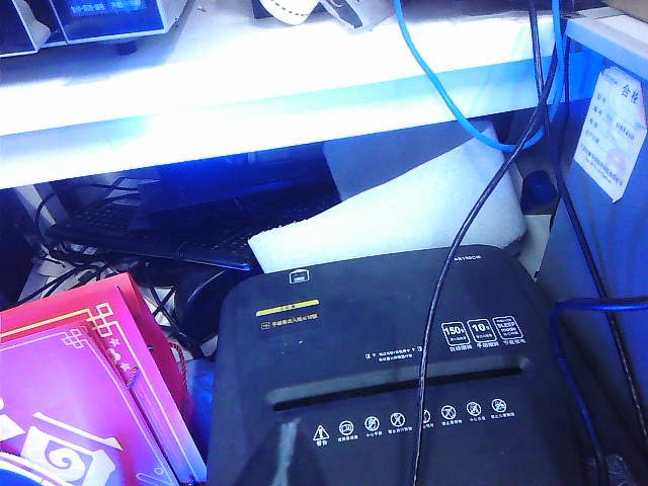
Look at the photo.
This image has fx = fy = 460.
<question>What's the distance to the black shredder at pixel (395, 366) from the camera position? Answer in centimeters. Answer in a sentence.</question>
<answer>The estimated depth of the black shredder at pixel (395, 366) from the camera is 43.2 cm.</answer>
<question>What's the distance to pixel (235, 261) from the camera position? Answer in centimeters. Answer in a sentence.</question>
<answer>The estimated depth of pixel (235, 261) from the camera is 67.0 cm.</answer>
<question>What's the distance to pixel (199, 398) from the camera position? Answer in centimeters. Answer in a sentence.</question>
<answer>The estimated depth of pixel (199, 398) from the camera is 51.9 cm.</answer>
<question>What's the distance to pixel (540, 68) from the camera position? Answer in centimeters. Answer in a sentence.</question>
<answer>The estimated depth of pixel (540, 68) from the camera is 39.4 cm.</answer>
